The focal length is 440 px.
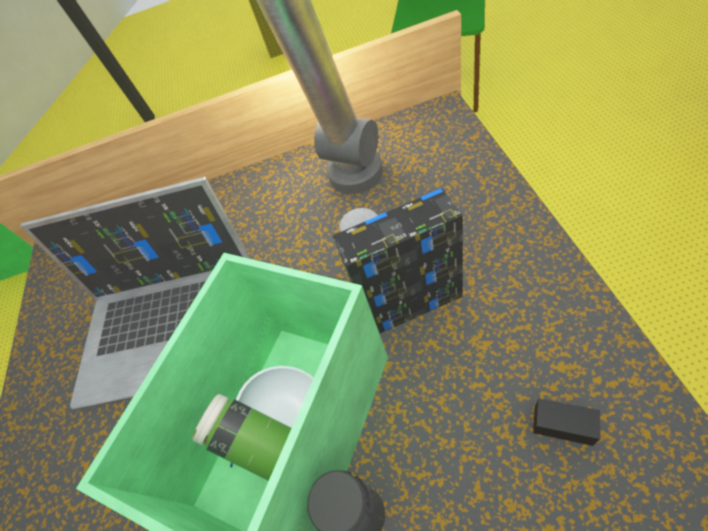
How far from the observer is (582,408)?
1.823ft

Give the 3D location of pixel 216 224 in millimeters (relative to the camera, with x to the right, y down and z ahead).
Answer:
(-239, -71, 760)

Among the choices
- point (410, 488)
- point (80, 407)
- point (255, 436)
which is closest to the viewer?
point (255, 436)

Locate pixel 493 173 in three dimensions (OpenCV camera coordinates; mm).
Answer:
(272, -178, 854)

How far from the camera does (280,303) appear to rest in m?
0.64

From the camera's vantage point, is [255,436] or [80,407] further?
[80,407]

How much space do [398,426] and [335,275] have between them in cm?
28.7

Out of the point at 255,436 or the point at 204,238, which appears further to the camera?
the point at 204,238

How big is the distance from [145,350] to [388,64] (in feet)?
2.43

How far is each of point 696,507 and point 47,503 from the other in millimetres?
886

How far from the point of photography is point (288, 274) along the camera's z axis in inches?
21.29

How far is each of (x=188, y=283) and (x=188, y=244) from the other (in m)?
0.09

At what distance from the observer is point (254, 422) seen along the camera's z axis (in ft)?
1.61

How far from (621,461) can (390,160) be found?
2.159 feet

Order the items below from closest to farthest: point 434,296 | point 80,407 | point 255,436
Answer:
point 255,436
point 434,296
point 80,407

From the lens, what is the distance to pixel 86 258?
0.79 meters

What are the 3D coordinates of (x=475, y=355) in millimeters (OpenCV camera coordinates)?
(184, 136, 662)

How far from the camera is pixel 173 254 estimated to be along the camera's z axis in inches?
31.45

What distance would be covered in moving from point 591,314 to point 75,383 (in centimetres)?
86.2

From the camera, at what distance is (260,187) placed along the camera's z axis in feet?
3.18

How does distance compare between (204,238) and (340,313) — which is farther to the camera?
(204,238)

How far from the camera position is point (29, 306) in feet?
2.99

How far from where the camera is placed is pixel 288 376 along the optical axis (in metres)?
0.62
